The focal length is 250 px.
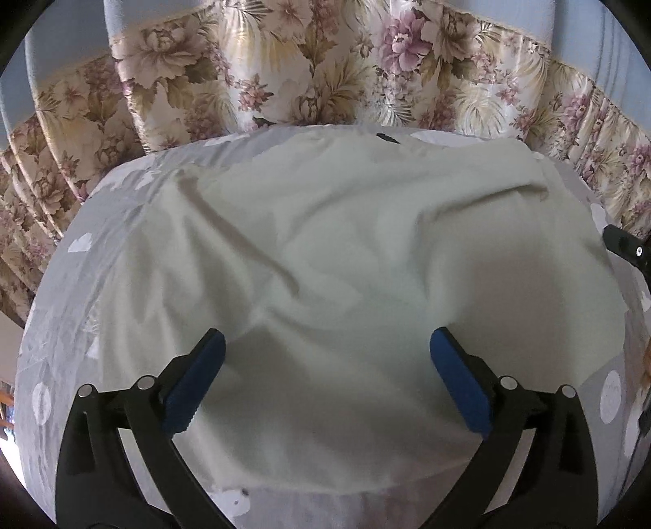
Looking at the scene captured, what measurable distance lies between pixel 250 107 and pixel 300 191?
0.272m

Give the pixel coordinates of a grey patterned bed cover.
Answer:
(81, 293)

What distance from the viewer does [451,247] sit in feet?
0.432

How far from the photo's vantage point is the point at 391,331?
0.117m

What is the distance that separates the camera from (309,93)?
0.348 metres

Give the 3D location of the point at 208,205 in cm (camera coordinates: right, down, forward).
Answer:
(-8.3, -3.9, 16.0)

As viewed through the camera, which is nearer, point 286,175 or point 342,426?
point 342,426

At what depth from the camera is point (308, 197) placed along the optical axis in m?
0.152

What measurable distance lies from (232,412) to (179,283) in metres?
0.078

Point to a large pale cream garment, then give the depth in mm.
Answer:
(346, 252), 139 mm

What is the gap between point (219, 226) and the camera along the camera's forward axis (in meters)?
0.148

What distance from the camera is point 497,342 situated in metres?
0.100

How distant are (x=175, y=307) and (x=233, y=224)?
6.3 centimetres

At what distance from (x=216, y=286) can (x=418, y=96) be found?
43.4 cm

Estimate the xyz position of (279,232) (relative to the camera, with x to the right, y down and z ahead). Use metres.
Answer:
(-0.028, -0.017, 0.150)

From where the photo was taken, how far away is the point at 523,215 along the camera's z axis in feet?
0.448

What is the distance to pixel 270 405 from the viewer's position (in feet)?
0.322

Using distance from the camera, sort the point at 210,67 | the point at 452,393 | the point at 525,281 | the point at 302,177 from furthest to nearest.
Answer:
the point at 210,67 → the point at 302,177 → the point at 525,281 → the point at 452,393

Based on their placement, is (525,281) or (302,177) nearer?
(525,281)

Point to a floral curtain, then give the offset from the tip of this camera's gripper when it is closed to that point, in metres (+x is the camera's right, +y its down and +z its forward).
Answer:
[309, 73], offset (-0.027, -0.336, 0.190)
